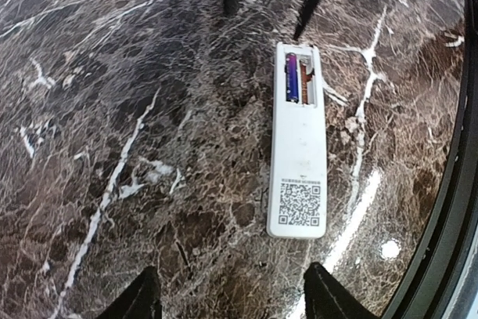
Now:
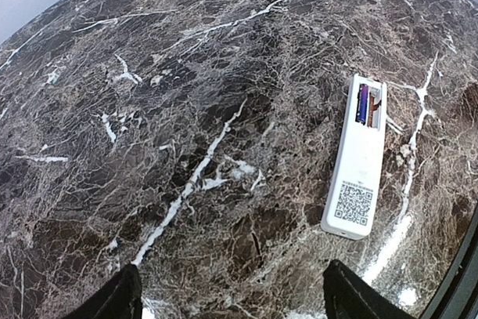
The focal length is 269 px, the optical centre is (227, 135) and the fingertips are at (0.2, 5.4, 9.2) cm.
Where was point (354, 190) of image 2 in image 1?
[297, 187]
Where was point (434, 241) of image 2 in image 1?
[394, 227]
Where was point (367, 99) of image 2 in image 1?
[297, 70]
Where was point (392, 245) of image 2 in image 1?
[342, 239]
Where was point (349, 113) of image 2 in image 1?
[277, 90]
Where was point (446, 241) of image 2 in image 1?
[408, 225]
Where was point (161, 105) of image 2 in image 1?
[73, 108]
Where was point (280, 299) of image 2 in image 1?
[217, 310]
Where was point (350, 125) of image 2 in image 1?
[280, 106]
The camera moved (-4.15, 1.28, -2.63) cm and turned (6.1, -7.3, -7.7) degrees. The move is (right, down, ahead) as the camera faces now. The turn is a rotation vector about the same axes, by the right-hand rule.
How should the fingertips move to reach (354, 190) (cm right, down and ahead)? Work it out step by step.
Match in image 1: (297, 187)
Lens distortion: too large to triangulate
Estimated depth ≈ 17.6 cm
Right of the camera ≈ 9.1 cm
Down from the camera ≈ 3.9 cm
From the fingertips = (right, down, depth) - fingertips = (9.1, 3.9, 17.6) - (0.2, 5.4, 9.2) = (8.9, -1.5, 8.4) cm
Would the fingertips close on that exact spot? no
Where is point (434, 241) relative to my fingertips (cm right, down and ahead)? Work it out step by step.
Match in image 1: (394, 227)
Lens distortion: too large to triangulate
Estimated depth ≈ 16.5 cm
Right of the camera ≈ 17.3 cm
Down from the camera ≈ 8.8 cm
From the fingertips = (right, down, depth) - fingertips = (17.3, 8.8, 16.5) - (0.2, 5.4, 9.2) = (17.1, 3.4, 7.3) cm
Would the fingertips close on that exact spot? no
